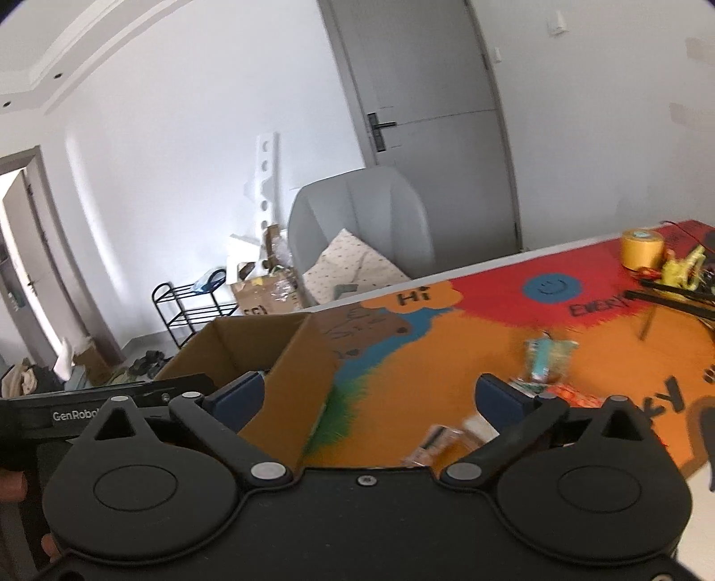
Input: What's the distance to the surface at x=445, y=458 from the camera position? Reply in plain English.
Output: Roughly 26.2 cm.
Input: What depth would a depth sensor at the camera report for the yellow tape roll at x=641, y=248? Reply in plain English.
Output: Its depth is about 38.8 cm.
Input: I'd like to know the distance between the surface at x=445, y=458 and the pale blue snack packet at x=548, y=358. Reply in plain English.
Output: About 14.5 cm.
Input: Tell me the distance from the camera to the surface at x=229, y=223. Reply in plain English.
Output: 196.5 cm from the camera.
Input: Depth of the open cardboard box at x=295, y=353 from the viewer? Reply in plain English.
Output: Estimated at 30.7 cm.
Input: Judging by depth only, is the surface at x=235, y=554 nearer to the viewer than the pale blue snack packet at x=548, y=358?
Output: Yep.
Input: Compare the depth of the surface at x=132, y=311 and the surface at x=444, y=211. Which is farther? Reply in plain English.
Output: The surface at x=132, y=311 lies farther out.
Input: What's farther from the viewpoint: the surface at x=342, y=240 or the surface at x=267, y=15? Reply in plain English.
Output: the surface at x=267, y=15
